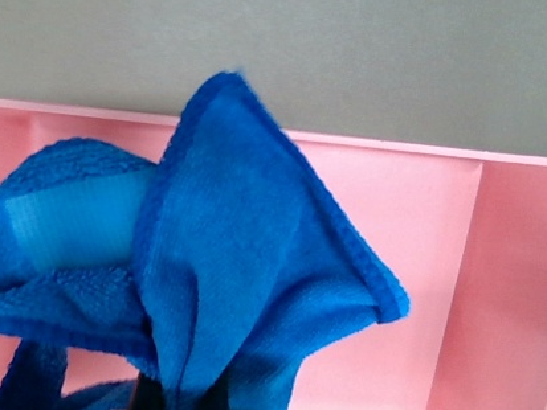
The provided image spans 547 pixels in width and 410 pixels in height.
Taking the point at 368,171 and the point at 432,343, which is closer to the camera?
the point at 368,171

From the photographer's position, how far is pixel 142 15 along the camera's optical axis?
0.983 feet

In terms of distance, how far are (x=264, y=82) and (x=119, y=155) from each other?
0.188 metres

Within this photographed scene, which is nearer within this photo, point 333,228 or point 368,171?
point 333,228

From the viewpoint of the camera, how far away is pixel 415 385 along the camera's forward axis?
1.304ft

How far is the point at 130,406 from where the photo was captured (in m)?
0.129

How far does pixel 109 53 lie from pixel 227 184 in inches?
7.76

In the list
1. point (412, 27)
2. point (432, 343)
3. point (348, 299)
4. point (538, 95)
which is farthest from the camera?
point (432, 343)

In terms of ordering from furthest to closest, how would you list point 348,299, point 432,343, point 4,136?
1. point 432,343
2. point 4,136
3. point 348,299

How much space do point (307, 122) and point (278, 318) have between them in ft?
0.666

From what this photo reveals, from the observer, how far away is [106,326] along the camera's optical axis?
0.448 ft

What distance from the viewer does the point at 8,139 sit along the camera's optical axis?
275 millimetres

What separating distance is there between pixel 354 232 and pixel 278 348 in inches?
1.63

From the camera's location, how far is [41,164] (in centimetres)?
14.5

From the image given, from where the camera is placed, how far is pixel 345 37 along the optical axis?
324 millimetres

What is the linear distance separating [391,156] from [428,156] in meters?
0.025

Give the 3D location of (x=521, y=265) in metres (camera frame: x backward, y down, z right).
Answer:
(-0.324, 0.036, 0.147)

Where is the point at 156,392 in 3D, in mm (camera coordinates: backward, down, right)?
(-137, 51, -32)

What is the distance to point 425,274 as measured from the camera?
1.230ft

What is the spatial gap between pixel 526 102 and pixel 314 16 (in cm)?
15.4

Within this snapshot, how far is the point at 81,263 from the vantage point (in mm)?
142

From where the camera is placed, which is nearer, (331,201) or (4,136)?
(331,201)

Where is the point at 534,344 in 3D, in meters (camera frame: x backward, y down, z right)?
(-0.309, 0.080, 0.148)
